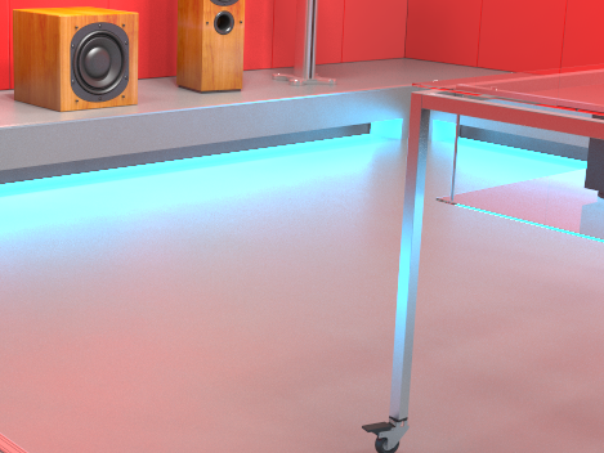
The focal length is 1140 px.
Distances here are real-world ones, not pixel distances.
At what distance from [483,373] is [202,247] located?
1147 millimetres

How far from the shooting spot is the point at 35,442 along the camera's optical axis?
2103mm

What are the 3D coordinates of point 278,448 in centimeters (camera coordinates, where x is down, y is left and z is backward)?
(42, 4, -214)

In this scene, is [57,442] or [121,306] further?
[121,306]

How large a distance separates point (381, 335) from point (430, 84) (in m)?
0.95

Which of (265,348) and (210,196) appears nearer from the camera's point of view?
(265,348)

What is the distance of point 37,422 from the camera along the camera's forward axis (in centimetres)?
219

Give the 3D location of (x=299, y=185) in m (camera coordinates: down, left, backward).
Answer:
(-0.15, 0.01, -4.32)

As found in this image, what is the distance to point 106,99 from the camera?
172 inches

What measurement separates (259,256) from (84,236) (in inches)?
22.3

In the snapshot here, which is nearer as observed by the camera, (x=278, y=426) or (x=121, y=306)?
(x=278, y=426)

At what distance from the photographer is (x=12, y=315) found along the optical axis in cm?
277

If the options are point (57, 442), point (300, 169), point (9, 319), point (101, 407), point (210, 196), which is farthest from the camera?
point (300, 169)

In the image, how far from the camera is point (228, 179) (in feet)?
14.4

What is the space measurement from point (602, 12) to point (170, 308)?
340 centimetres

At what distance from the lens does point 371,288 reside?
123 inches

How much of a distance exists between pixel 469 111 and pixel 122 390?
3.13 ft

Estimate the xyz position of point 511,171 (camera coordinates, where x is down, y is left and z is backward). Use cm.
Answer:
(-22, -85, -474)

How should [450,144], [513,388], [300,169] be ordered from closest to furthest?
1. [513,388]
2. [300,169]
3. [450,144]

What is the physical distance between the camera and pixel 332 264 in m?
3.33

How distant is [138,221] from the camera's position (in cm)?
370

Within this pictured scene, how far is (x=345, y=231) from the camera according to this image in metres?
3.71

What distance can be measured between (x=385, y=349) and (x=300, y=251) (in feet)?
2.69
